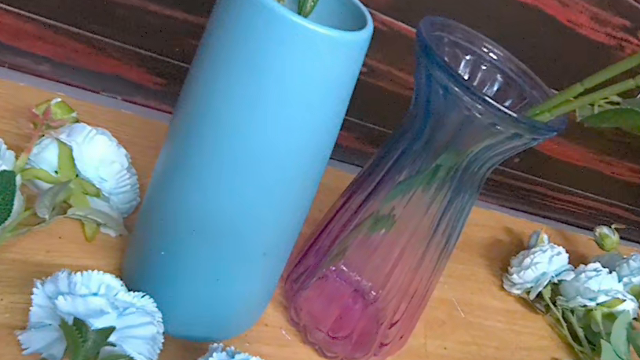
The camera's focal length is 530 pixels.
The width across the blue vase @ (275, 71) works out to 0.081 metres.
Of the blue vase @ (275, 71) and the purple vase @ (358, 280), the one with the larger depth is the purple vase.
